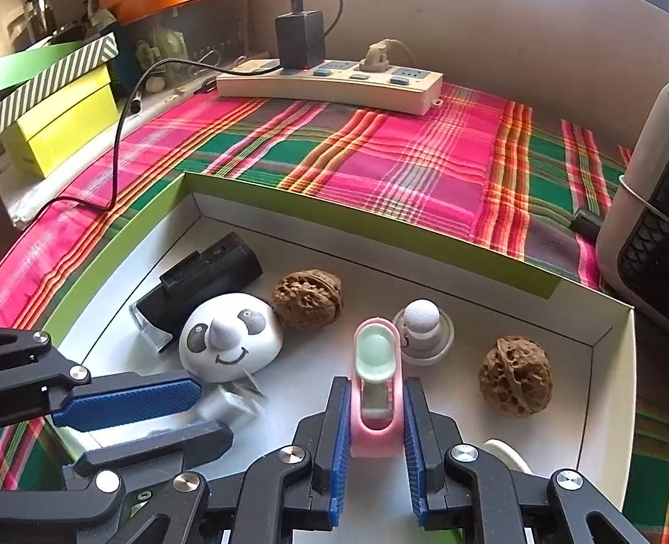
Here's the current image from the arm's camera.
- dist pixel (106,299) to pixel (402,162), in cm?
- Close to 20.9 centimetres.
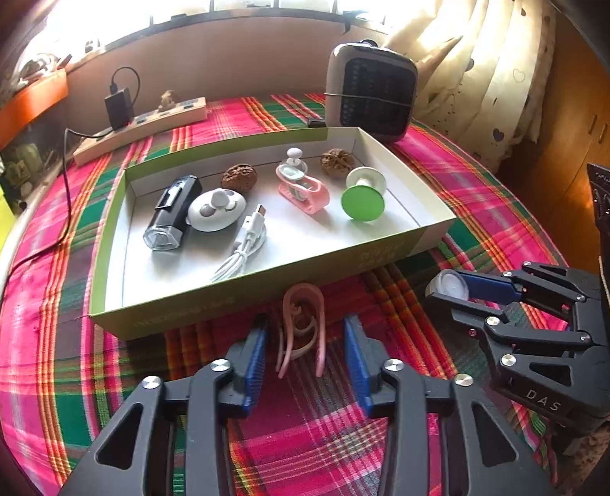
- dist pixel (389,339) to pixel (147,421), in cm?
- Close to 12.7 centimetres.
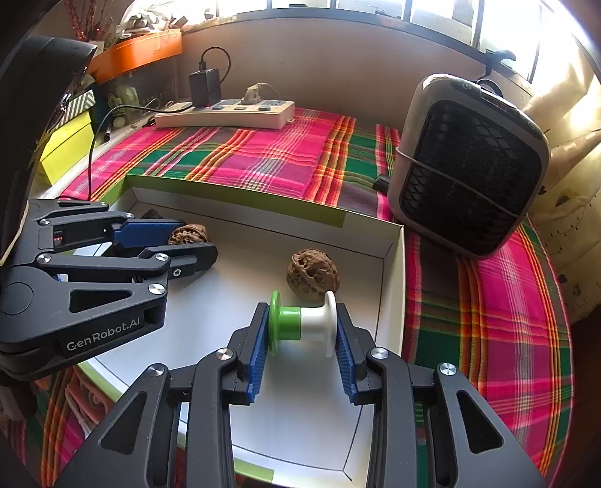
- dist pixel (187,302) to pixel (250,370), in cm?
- Close to 8.5 centimetres.
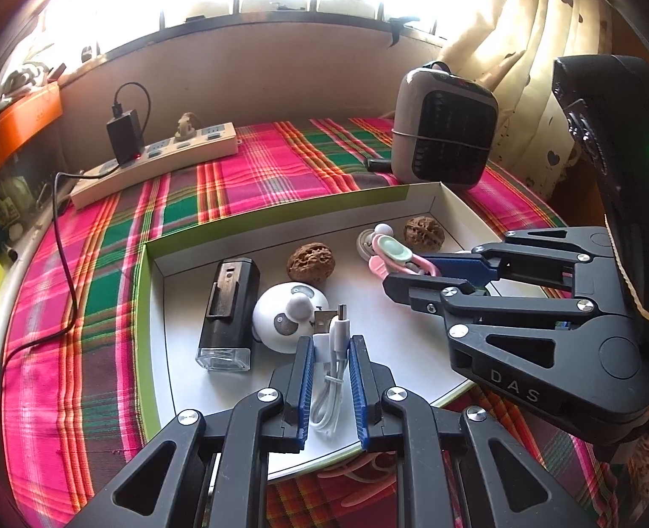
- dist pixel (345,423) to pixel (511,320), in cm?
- Close to 9.1 centimetres.
